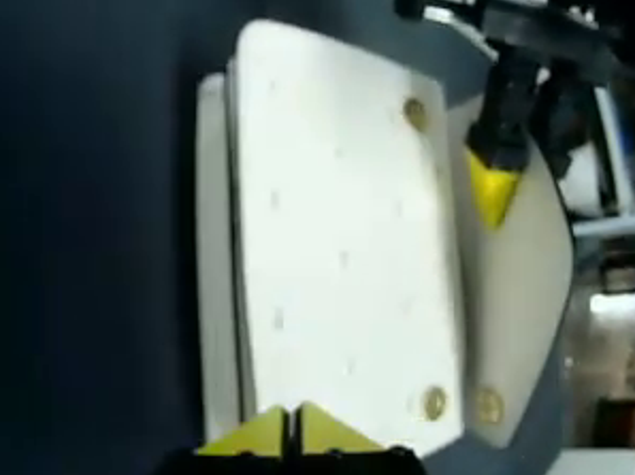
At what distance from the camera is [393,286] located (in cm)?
20.1

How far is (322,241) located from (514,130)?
10.4 cm

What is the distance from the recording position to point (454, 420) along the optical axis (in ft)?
0.73

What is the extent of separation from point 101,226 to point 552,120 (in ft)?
0.68

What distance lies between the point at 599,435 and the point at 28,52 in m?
4.92

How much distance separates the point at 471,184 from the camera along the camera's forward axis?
24.0 centimetres

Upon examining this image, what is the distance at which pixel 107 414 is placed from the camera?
16.4 centimetres

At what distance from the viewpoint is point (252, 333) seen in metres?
0.15

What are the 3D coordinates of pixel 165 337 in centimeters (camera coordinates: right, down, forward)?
(-6.7, 4.5, 19.0)

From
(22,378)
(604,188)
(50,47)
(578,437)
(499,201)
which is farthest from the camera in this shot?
(578,437)

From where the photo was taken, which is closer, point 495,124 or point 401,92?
point 495,124

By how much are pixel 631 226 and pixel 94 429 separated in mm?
2535

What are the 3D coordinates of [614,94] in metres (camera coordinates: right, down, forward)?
(1.865, -0.878, 2.283)

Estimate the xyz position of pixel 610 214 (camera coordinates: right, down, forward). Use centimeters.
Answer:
(167.0, -13.1, 219.0)

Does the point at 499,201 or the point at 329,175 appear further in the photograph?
the point at 499,201

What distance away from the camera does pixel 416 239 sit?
21.4 cm

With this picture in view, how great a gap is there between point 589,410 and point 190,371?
471.8cm

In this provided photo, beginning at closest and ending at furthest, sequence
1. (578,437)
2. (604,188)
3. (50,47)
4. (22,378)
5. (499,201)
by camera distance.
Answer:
(22,378) < (50,47) < (499,201) < (604,188) < (578,437)

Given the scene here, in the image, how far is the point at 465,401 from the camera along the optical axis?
0.771 feet

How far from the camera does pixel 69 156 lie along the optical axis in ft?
0.55

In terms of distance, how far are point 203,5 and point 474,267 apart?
210mm

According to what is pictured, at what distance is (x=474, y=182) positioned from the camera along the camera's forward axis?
0.22 meters

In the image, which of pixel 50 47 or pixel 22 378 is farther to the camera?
pixel 50 47
